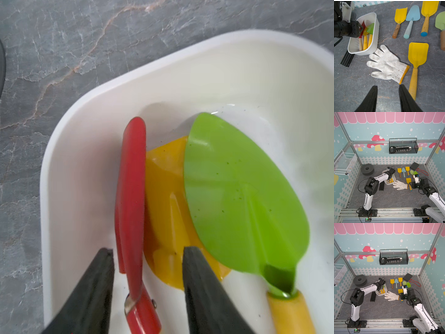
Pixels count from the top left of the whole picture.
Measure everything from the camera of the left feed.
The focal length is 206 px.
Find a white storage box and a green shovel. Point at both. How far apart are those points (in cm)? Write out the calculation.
White storage box: pixel (45, 208), depth ≈ 11.2 cm
Green shovel: pixel (238, 196), depth ≈ 12.0 cm
Offset across the image ≈ 10.9 cm
Depth offset = 12.0 - 11.2 = 0.8 cm
Distance = √(offset across the image² + depth offset²) = √(10.9² + 0.8²) = 10.9 cm
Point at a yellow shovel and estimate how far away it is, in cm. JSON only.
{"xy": [166, 196], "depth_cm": 14.0}
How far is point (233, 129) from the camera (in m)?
0.14
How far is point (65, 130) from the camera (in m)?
0.12
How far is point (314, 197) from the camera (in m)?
0.13
